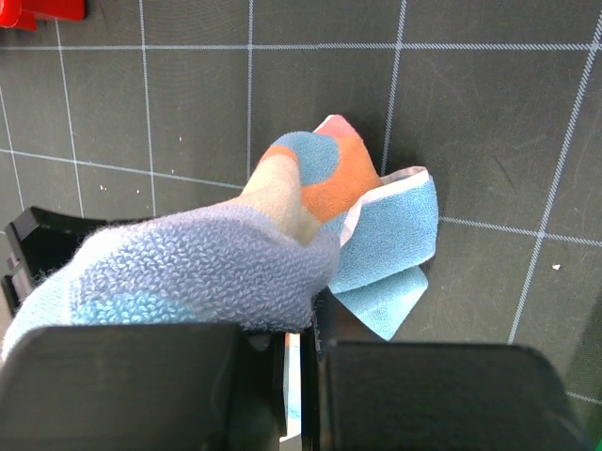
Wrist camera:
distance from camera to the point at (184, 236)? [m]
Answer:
0.076 m
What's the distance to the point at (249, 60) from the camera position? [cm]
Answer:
27.7 cm
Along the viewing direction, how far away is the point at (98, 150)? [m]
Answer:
0.364 m
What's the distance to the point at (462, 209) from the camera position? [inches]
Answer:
9.7 in
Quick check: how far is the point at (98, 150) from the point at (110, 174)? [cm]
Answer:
2.6 cm
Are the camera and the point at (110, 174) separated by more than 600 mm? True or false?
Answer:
false
